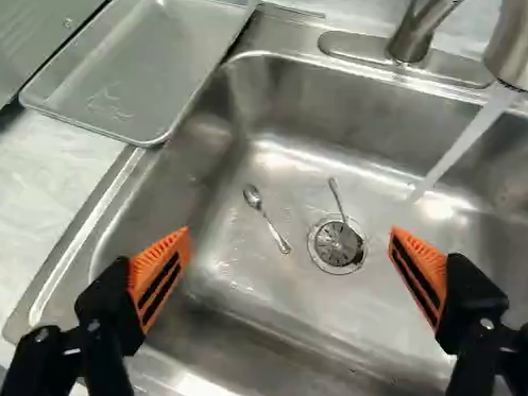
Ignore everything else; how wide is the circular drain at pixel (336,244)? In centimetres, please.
Around 10.5 cm across.

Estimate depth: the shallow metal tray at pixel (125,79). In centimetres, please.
Roughly 36.9 cm.

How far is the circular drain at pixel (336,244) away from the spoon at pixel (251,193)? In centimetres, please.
I'd say 19.1 cm.

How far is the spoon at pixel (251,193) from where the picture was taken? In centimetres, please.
Estimated at 50.2 cm.

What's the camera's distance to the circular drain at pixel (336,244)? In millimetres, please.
About 480 mm from the camera.

